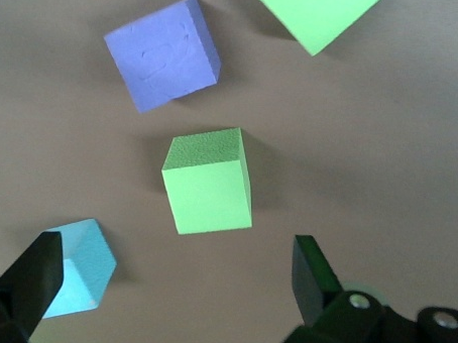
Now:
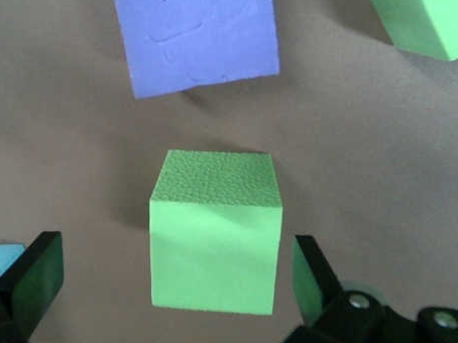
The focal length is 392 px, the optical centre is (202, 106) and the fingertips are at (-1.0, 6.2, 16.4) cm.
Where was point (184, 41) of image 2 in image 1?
[158, 76]
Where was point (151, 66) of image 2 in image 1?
[144, 93]
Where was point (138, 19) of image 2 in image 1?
[131, 69]
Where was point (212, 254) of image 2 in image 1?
[206, 195]
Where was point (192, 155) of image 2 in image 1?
[188, 138]
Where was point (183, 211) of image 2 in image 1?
[182, 173]
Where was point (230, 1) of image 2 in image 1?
[178, 49]
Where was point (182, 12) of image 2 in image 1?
[153, 60]
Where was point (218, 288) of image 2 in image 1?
[215, 215]
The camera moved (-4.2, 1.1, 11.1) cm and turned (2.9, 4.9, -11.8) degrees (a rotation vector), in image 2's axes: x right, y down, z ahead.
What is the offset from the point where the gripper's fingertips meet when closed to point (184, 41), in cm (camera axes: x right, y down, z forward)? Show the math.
Match in image 1: (158, 76)
Lens distortion: small
With the camera's turn undone = (158, 76) rotated by (-2.9, -4.9, 11.8) degrees = (129, 84)
Disparity in x = 129 - 184 = -55 px
Pixels from centre = 129 - 202 = -73 px
Depth = (focal length * move right - pixels from centre * move ahead) / disparity = (392 * (-4.2) - (-73) * 11.1) / (-55) = (-1646.4 - (-810.3)) / (-55) = -836.1 / (-55) = 15.2 cm
Right of the camera = (x - centre x) * depth / focal length = (184 - 202) * 15.2 / 392 = -0.7 cm
Down from the camera = (y - centre y) * depth / focal length = (41 - 106) * 15.2 / 392 = -2.5 cm
From the fingertips = (right, down, depth) - fingertips = (-0.7, -2.5, 15.2) - (-1.0, 6.2, 16.4) = (0.3, -8.7, -1.2) cm
Would closing now pinch that exact spot? no
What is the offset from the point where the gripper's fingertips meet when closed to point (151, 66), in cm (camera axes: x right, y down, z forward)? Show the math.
Match in image 1: (144, 93)
Lens distortion: small
With the camera's turn undone = (144, 93) rotated by (-2.9, -4.9, 11.8) degrees = (111, 97)
Disparity in x = 111 - 151 = -40 px
Pixels from centre = 111 - 202 = -91 px
Depth = (focal length * move right - pixels from centre * move ahead) / disparity = (392 * (-4.2) - (-91) * 11.1) / (-40) = (-1646.4 - (-1010.1)) / (-40) = -636.3 / (-40) = 15.9 cm
Right of the camera = (x - centre x) * depth / focal length = (151 - 202) * 15.9 / 392 = -2.1 cm
Down from the camera = (y - centre y) * depth / focal length = (66 - 106) * 15.9 / 392 = -1.6 cm
From the fingertips = (right, down, depth) - fingertips = (-2.1, -1.6, 15.9) - (-1.0, 6.2, 16.4) = (-1.1, -7.8, -0.5) cm
Would closing now pinch that exact spot? no
